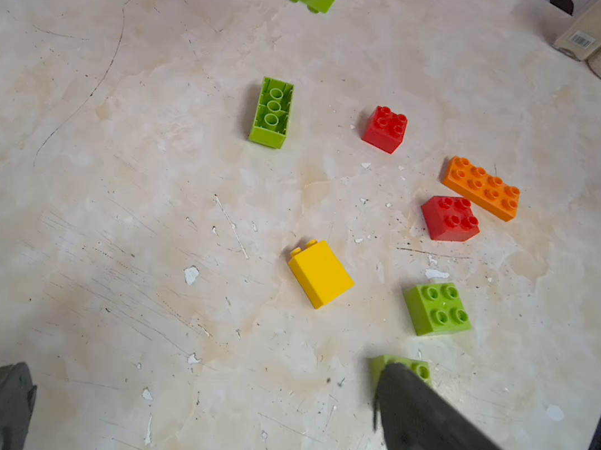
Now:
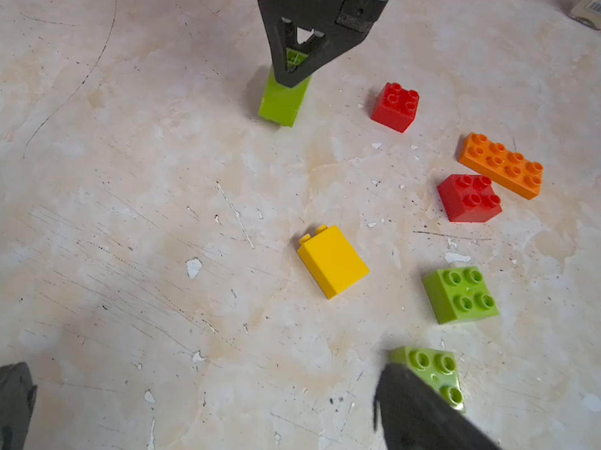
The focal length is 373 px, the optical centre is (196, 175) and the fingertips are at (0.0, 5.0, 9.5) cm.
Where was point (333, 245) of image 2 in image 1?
[322, 258]
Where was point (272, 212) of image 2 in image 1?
[266, 225]
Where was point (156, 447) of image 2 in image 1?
[152, 441]
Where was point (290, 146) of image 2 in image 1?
[285, 163]
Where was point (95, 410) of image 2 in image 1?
[97, 405]
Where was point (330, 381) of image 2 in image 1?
[315, 385]
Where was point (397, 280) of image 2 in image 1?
[380, 293]
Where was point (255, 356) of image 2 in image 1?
[245, 359]
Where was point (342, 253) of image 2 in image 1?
[330, 266]
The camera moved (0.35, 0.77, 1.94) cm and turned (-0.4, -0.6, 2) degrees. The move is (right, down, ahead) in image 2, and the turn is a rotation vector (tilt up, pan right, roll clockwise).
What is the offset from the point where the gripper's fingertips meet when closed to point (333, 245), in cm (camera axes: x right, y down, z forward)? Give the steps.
Same point in image 1: (322, 258)
Lens distortion: small
Without the rotation = (322, 258) rotated by (0.4, 0.6, -2) degrees = (329, 251)
Parallax in y = 251 - 245 = 6 px, too small to triangulate
Depth by eye ≈ 26.8 cm
Right of the camera ≈ 9.8 cm
Down from the camera ≈ 4.7 cm
Offset = (right, down, depth) - fingertips = (9.8, 4.7, 26.8) - (0.0, 5.0, 9.5) = (9.8, -0.3, 17.3) cm
Between the fingers? no
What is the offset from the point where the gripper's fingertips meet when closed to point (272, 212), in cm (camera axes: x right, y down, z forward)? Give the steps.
Same point in image 1: (266, 225)
Lens distortion: small
Without the rotation = (266, 225) rotated by (0.4, 0.6, -2) degrees = (272, 220)
Parallax in y = 220 - 212 = 8 px, too small to triangulate
Depth by eye ≈ 29.5 cm
Right of the camera ≈ 6.0 cm
Down from the camera ≈ 2.7 cm
Offset = (right, down, depth) - fingertips = (6.0, 2.7, 29.5) - (0.0, 5.0, 9.5) = (6.0, -2.3, 20.0) cm
Between the fingers? no
